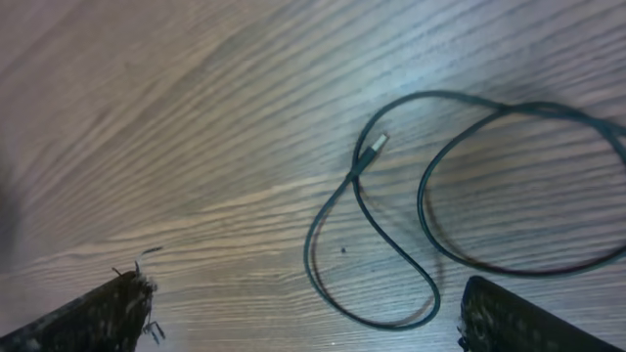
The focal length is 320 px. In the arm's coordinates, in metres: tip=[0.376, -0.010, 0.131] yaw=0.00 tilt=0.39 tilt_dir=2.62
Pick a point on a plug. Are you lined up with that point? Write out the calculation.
Plug: at (377, 147)
Where the gripper would land: (378, 181)
Error right in the image ≈ -0.001 m
Error up in the image ≈ 0.026 m
Image right, in the arm's axes = (cos(yaw), sin(yaw)) = (cos(0.00), sin(0.00)) = (1.000, 0.000)
Image up, in the arm's axes = (-sin(yaw), cos(yaw)) = (0.000, 1.000)
Move = error right * image right + error up * image up = -0.001 * (1.000, 0.000) + 0.026 * (0.000, 1.000) = (-0.001, 0.026) m
Target = tip + move = (0.376, -0.010) + (-0.001, 0.026) = (0.375, 0.016) m
Distance to move = sqrt((-0.001)^2 + 0.026^2) = 0.026 m
Lined up (within 0.02 m)? 0.026 >= 0.02, so no
